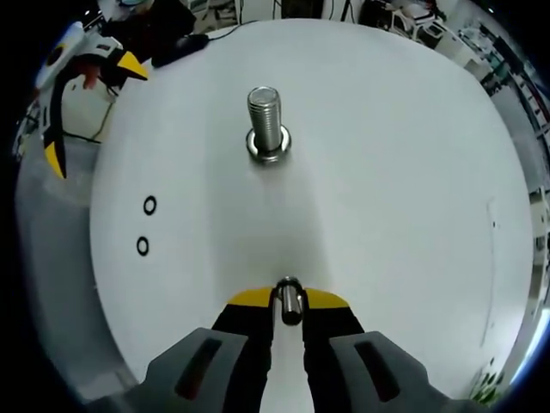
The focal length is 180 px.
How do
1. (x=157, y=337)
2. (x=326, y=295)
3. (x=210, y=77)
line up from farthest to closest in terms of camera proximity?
(x=210, y=77)
(x=157, y=337)
(x=326, y=295)

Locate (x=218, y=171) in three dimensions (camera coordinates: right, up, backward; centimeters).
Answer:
(-5.5, 3.3, -14.9)

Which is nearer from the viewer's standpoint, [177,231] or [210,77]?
[177,231]

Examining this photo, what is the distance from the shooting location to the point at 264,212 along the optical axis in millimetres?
142

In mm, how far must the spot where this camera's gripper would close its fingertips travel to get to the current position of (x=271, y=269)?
22

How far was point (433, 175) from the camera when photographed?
0.485ft

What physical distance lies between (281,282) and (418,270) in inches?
5.07

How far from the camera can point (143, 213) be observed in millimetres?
143

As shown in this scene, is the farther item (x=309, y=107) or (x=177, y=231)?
(x=309, y=107)

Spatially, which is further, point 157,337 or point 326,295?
point 157,337

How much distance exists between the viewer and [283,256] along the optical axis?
0.14 m

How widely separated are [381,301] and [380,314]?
0.50 inches

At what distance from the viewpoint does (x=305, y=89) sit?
0.548ft

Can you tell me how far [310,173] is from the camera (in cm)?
14.8

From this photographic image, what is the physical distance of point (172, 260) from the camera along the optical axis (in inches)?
5.33

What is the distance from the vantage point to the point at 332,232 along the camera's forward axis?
0.455 feet

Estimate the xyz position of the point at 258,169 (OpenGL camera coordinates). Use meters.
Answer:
(-0.020, 0.033, -0.149)

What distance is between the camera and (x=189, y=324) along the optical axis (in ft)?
0.41

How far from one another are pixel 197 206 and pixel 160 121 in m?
0.13

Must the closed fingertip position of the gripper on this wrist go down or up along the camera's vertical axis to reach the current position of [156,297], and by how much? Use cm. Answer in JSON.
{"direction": "down", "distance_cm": 2.1}

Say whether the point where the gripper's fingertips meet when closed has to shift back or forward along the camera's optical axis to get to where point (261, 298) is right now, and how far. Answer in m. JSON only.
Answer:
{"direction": "back", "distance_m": 0.034}

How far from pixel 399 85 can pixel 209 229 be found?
0.983 ft

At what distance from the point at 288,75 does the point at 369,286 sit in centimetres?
23.5

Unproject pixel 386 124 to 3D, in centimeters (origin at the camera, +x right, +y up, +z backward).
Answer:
(11.3, 9.3, -15.9)

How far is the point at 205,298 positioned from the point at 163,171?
4.94 inches

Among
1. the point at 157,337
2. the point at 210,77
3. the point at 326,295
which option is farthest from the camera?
the point at 210,77

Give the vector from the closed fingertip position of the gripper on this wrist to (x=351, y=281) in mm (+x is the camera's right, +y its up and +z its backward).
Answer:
(52, 4, -5)
